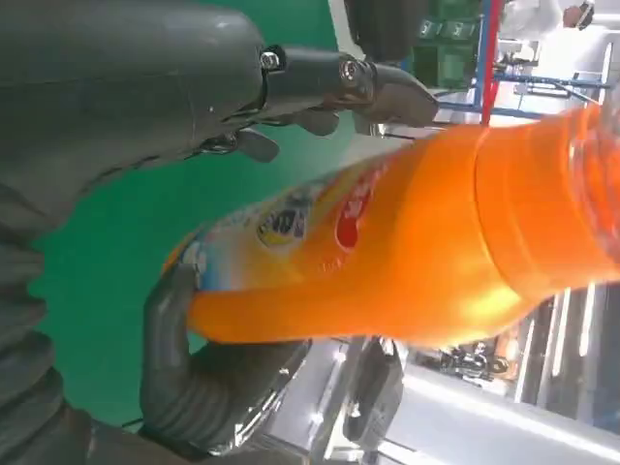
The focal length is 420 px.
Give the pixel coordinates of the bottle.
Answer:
[424,242]

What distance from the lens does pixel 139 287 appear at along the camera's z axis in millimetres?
437

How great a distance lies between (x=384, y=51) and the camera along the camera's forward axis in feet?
2.624

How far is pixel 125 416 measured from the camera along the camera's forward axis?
1.490ft

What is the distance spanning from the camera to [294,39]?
624 mm

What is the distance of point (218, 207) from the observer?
533 millimetres
